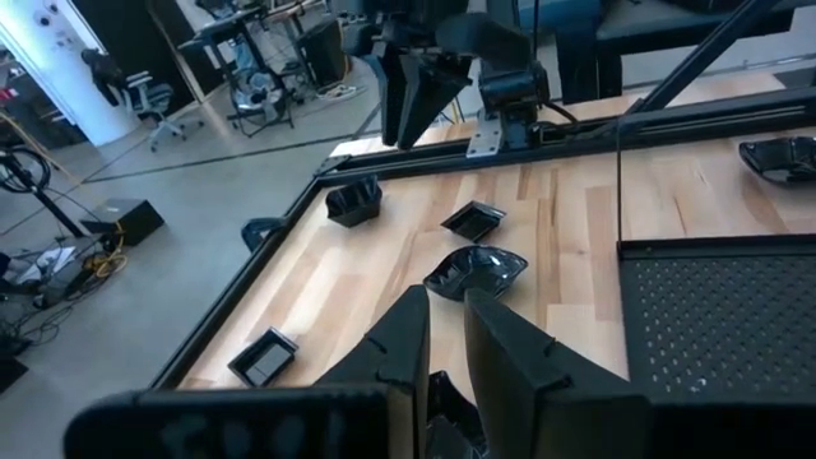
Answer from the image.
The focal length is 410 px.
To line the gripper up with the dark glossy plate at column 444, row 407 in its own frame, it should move 1 inch to the right and 8 inches down.
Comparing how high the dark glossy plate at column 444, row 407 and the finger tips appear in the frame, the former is lower.
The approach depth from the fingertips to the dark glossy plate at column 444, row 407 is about 7 inches.
